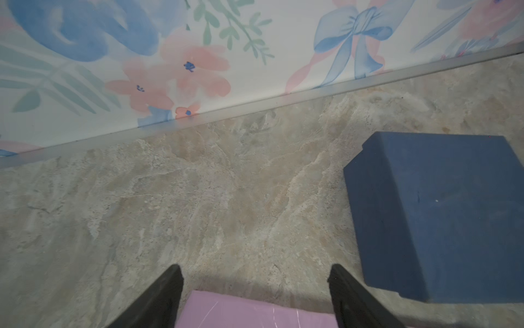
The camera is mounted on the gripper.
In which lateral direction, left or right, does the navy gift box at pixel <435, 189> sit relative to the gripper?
right
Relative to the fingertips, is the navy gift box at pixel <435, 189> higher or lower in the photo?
higher
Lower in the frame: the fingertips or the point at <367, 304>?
the point at <367, 304>
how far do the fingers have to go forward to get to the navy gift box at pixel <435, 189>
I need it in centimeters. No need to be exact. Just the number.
7
